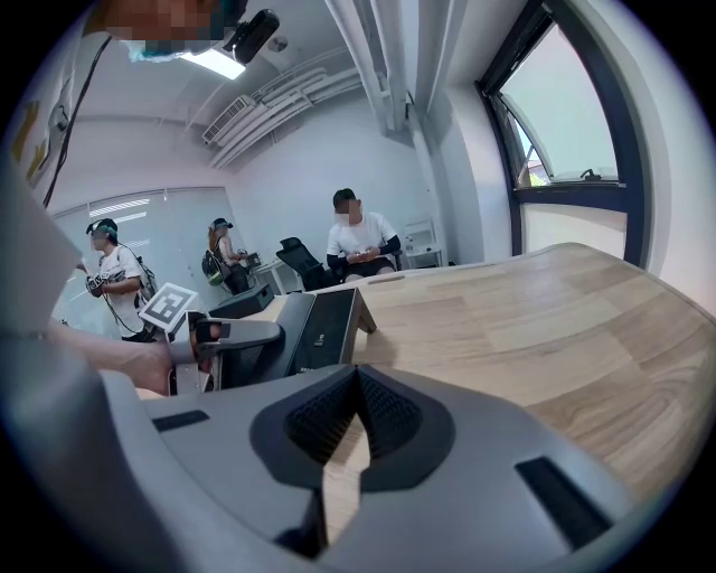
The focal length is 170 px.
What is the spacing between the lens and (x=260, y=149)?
2.208 metres

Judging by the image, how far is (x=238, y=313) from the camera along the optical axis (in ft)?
1.839

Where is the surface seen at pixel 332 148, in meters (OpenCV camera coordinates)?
(-0.325, -1.904, 2.001)

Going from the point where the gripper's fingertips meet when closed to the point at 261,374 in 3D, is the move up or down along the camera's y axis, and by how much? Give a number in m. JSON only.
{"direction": "down", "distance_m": 0.057}

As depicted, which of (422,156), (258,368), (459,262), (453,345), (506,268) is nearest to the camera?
(258,368)

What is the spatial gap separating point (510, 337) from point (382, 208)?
7.481 feet

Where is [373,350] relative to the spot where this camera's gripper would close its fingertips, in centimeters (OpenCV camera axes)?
(3.3, 5.0, 14.1)

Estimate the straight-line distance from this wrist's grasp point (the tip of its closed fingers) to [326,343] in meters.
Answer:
0.082

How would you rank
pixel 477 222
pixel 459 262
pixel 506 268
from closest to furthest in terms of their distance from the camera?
pixel 506 268, pixel 477 222, pixel 459 262

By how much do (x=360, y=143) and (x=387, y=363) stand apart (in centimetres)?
260.6

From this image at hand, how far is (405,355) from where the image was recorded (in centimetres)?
22.0

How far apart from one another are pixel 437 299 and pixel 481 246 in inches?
46.41

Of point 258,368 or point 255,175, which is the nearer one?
point 258,368

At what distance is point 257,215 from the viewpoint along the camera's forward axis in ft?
8.760

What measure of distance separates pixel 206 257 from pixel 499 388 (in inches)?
117.53

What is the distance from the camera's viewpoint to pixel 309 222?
2503 millimetres

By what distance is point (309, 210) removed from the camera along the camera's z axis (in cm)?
243.3

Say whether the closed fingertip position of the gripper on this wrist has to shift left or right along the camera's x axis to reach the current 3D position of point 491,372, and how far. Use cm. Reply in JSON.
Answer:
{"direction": "right", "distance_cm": 16.0}

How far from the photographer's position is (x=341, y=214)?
120.9 cm

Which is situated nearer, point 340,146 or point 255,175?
point 340,146

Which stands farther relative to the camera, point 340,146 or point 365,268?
point 340,146

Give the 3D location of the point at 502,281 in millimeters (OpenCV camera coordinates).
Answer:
(316, -4, 298)

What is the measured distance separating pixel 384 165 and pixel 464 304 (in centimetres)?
231.9

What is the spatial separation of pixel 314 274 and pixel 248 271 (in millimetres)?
1172

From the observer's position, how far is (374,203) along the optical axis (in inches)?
85.52

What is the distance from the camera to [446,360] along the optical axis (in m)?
0.187

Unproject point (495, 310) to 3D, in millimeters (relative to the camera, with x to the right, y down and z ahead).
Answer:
(231, 45, 233)
